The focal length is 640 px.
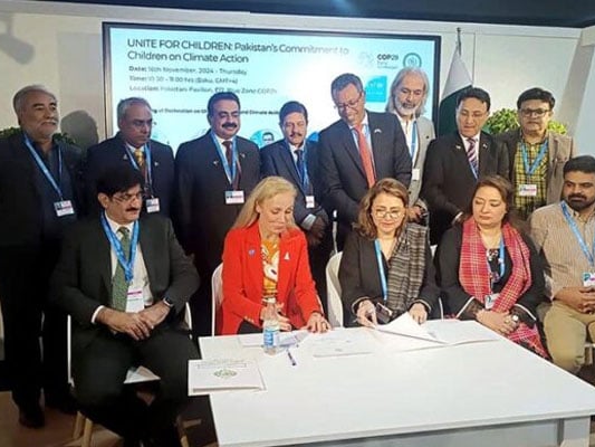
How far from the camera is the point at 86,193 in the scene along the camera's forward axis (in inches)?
138

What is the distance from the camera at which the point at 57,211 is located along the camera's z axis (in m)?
3.22

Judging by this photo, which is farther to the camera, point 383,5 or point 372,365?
point 383,5

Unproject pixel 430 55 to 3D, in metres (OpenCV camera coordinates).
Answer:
(0.90, -1.14, 4.38)

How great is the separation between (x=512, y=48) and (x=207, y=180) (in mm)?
2582

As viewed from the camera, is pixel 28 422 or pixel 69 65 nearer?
pixel 28 422

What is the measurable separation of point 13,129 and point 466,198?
2.59 metres

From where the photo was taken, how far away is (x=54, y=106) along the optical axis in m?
3.24

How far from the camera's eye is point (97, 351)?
2.59m

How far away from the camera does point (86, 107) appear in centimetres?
402

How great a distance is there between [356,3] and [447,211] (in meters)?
1.81

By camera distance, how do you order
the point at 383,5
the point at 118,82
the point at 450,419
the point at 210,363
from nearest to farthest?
the point at 450,419 < the point at 210,363 < the point at 118,82 < the point at 383,5

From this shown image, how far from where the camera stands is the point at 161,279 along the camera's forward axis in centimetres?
283

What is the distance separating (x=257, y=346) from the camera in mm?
2250

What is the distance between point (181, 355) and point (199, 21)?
2332mm

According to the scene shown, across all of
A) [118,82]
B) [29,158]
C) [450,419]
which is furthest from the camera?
[118,82]

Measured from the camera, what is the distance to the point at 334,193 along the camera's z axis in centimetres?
358

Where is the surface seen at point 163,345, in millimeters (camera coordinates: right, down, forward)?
(-564, 515, 2691)

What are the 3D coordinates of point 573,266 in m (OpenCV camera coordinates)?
(1.36, 0.21, 3.22)

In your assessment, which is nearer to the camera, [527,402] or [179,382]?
[527,402]

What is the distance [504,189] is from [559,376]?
1.19m

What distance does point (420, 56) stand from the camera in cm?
436

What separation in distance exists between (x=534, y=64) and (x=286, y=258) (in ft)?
9.68
